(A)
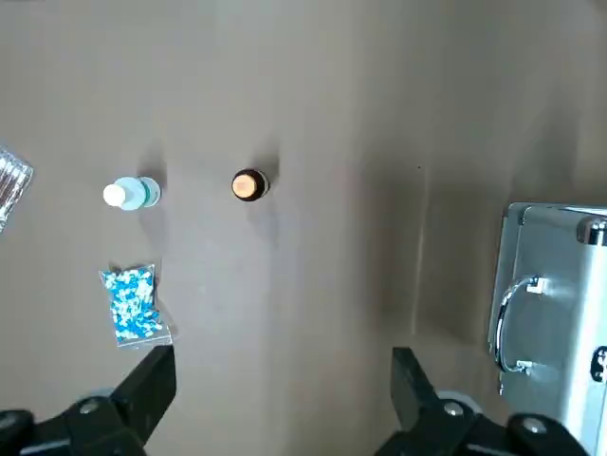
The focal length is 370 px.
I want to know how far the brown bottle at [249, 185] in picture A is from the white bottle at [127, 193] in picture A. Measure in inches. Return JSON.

{"answer_in": 6.5}

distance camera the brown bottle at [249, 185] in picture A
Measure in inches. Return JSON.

{"answer_in": 18.7}

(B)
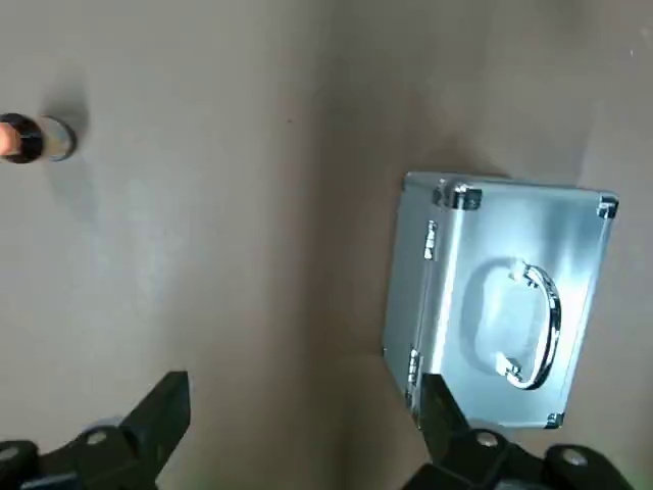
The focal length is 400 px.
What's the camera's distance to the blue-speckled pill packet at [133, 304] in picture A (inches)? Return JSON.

{"answer_in": 23.2}

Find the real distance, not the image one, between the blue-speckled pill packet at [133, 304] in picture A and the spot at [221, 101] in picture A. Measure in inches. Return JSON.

{"answer_in": 13.7}

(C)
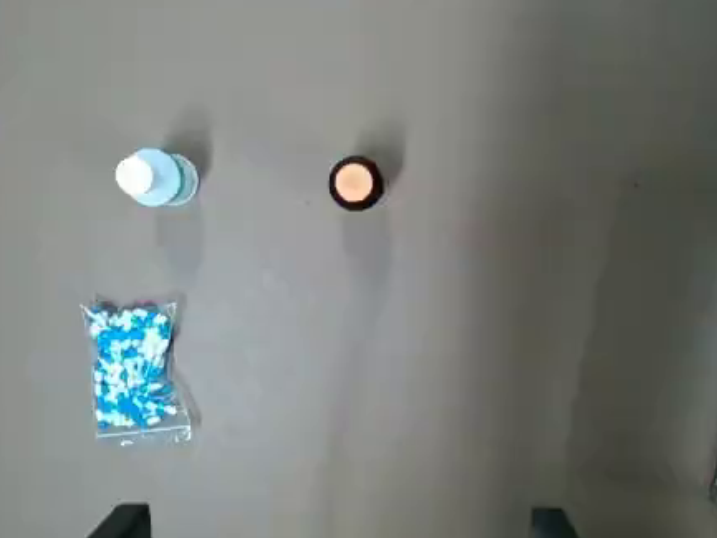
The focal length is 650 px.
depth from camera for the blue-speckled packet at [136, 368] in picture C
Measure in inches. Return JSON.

{"answer_in": 24.1}

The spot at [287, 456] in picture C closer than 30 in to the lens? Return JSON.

{"answer": true}

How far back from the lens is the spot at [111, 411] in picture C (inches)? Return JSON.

{"answer_in": 24.4}

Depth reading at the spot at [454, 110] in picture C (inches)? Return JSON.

{"answer_in": 23.0}

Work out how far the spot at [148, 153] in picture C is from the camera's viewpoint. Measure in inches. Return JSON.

{"answer_in": 20.6}

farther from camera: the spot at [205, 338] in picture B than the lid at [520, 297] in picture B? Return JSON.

{"answer": true}

